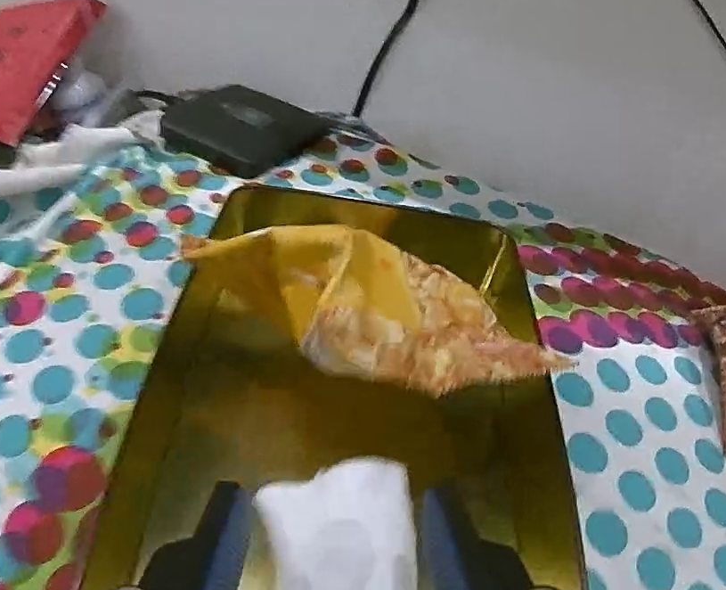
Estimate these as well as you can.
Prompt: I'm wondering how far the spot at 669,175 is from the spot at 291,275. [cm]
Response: Roughly 33.9 centimetres.

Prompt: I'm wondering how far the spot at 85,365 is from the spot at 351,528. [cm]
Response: Roughly 17.5 centimetres.

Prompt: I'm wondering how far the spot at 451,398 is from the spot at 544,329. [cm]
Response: Roughly 9.4 centimetres.

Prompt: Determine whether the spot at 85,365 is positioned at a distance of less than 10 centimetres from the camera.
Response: no

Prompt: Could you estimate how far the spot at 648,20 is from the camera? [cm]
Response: Approximately 32.2 centimetres.

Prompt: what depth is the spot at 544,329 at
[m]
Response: The camera is 0.324 metres from the spot at 544,329.

